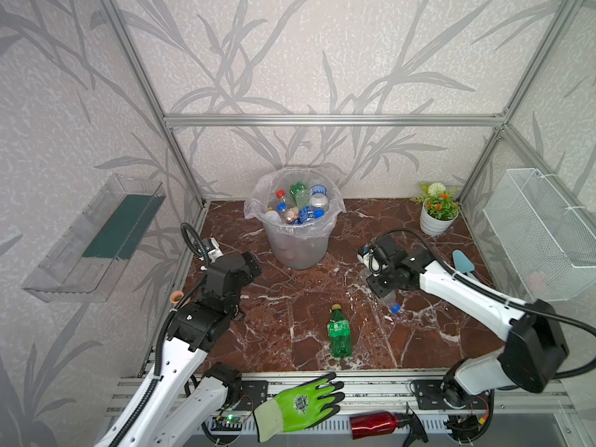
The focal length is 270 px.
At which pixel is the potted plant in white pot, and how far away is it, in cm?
(440, 209), 98.9 cm
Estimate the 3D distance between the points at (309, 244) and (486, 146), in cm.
77.5
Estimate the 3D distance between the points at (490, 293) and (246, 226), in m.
0.903
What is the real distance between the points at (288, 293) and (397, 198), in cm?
65.8
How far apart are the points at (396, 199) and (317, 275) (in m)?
0.524
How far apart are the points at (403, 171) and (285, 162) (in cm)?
50.2
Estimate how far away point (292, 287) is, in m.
0.963
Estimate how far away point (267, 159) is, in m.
1.110
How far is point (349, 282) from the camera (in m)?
0.977
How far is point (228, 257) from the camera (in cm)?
55.1
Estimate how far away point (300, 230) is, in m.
0.782
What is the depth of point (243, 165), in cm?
113.2
